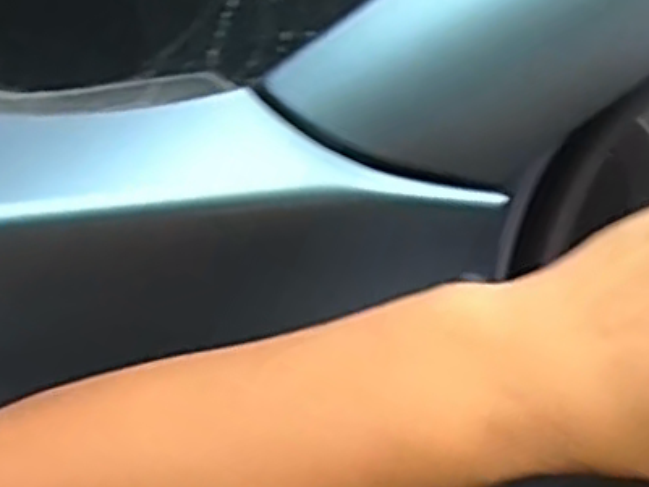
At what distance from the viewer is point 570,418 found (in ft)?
0.892

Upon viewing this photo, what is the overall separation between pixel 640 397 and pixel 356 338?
0.081 m

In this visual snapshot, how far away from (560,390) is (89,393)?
136 millimetres

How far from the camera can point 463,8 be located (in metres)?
0.369

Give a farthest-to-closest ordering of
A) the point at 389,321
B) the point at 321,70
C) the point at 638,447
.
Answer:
the point at 321,70
the point at 389,321
the point at 638,447

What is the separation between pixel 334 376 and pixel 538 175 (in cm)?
17.2

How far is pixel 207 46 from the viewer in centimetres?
41.5

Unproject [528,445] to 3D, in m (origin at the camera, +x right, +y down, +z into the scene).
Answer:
(0.056, 0.055, 0.275)

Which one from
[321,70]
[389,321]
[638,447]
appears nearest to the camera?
[638,447]

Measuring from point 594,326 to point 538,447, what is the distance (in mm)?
37

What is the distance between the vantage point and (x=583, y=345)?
277 millimetres

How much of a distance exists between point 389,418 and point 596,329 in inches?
2.48

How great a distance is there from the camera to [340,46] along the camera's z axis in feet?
1.237

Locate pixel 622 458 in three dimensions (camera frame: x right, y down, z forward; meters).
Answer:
(0.081, 0.058, 0.272)

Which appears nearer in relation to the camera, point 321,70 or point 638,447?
point 638,447

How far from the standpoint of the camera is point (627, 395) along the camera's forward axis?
268mm

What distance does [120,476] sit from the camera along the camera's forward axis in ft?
0.888

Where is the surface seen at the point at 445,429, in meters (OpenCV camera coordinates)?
(0.033, 0.050, 0.275)

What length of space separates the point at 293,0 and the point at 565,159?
0.440 feet

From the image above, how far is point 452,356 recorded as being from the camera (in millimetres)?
285

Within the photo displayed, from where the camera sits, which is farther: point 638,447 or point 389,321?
point 389,321

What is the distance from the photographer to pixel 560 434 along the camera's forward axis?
10.74 inches
